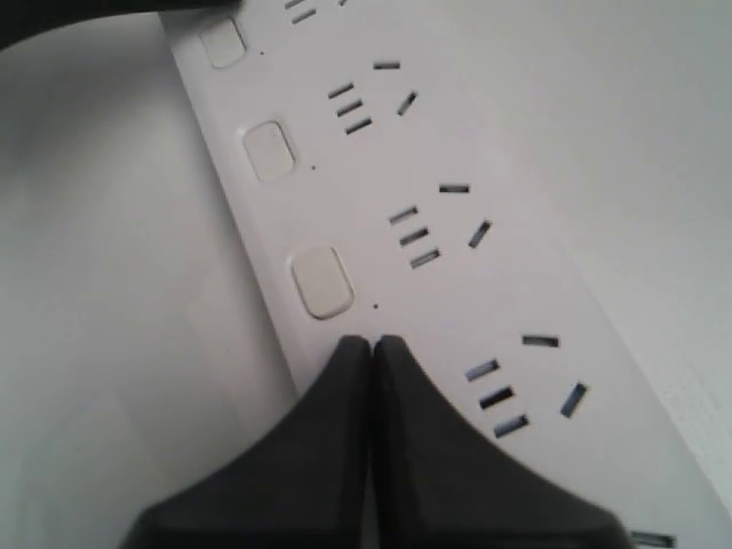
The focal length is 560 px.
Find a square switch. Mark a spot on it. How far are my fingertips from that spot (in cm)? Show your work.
Where the fingertips would meet: pixel (373, 409), depth ≈ 12.0 cm
Square switch: pixel (320, 281), depth ≈ 13.5 cm
Forward = object depth − fingertip depth = 13.5 − 12.0 = 1.5 cm
Right of the fingertips ≈ -1.2 cm
Down from the fingertips ≈ -2.6 cm
Total distance = √(forward² + right² + down²) = √(1.5² + (-1.2)² + (-2.6)²) = 3.2 cm
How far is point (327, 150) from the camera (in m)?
0.145
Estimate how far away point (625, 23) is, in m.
0.161
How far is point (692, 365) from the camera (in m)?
0.133
